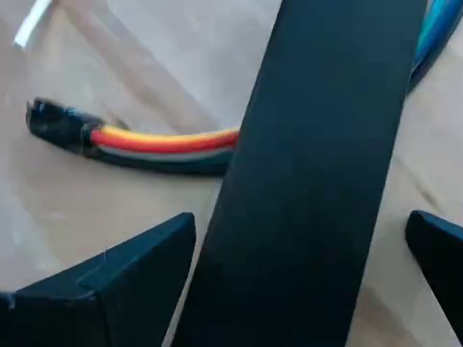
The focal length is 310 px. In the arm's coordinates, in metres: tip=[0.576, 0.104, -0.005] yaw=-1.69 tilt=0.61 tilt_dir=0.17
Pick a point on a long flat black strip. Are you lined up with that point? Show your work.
Long flat black strip: pixel (316, 165)
Spot straight below the gripper: (307, 227)
Gap right in the image ≈ 0.005 m
Gap up in the image ≈ 0.019 m
Image right, in the arm's axes = (cos(yaw), sin(yaw)) = (cos(-1.69), sin(-1.69)) = (-0.119, -0.993)
Image up, in the arm's axes = (-sin(yaw), cos(yaw)) = (0.993, -0.119)
Move = gap right · image right + gap up · image up = 0.005 · (-0.119, -0.993) + 0.019 · (0.993, -0.119) = (0.018, -0.007) m
New position = tip + move = (0.576, 0.104) + (0.018, -0.007) = (0.594, 0.097) m
Distance to move = √(0.018² + (-0.007)²) = 0.019 m
Lined up (within 0.02 m)? 0.019 < 0.02, so yes
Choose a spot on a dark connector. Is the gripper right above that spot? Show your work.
Dark connector: pixel (55, 121)
Spot straight below the gripper: (307, 227)
Gap right in the image ≈ -0.105 m
Gap up in the image ≈ 0.045 m
Image right, in the arm's axes = (cos(yaw), sin(yaw)) = (cos(-1.69), sin(-1.69)) = (-0.119, -0.993)
Image up, in the arm's axes = (-sin(yaw), cos(yaw)) = (0.993, -0.119)
Move = gap right · image right + gap up · image up = -0.105 · (-0.119, -0.993) + 0.045 · (0.993, -0.119) = (0.057, 0.099) m
New position = tip + move = (0.576, 0.104) + (0.057, 0.099) = (0.633, 0.203) m
Distance to move = √(0.057² + 0.099²) = 0.114 m
Lined up (within 0.02 m)? 0.114 ≥ 0.02, so no
